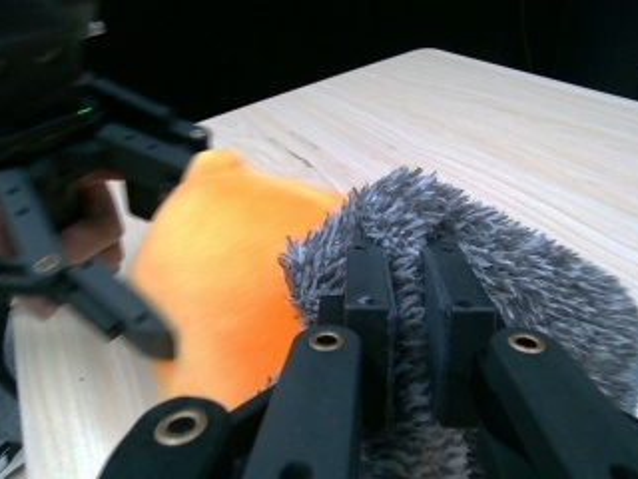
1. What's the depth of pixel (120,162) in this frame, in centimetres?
19.5
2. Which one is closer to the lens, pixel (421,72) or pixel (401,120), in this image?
pixel (401,120)
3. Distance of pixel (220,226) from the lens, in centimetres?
15.7
